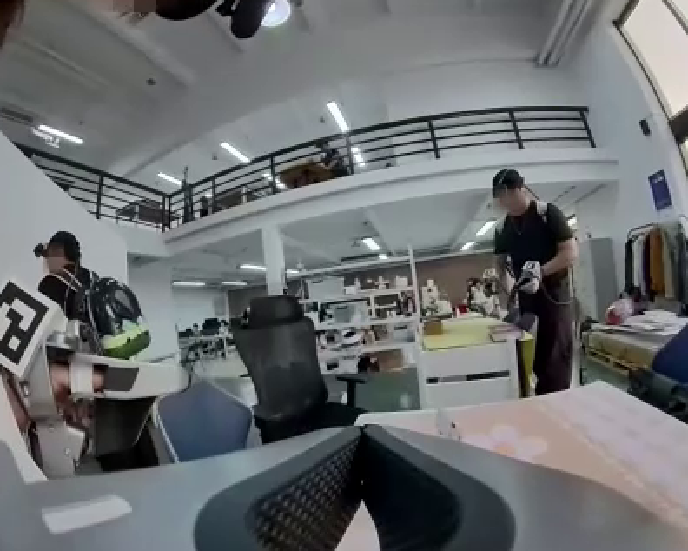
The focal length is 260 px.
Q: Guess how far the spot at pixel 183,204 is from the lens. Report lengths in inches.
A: Its depth is about 211.7 in.
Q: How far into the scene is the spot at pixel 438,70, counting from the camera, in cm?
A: 390.4 cm from the camera.
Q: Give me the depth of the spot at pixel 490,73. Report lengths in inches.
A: Roughly 141.8 in.
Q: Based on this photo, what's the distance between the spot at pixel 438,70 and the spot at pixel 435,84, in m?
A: It's about 0.362 m.
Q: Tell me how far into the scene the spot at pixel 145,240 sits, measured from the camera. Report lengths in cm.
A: It's roughly 444.5 cm from the lens.
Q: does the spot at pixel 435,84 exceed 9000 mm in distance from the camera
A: No.
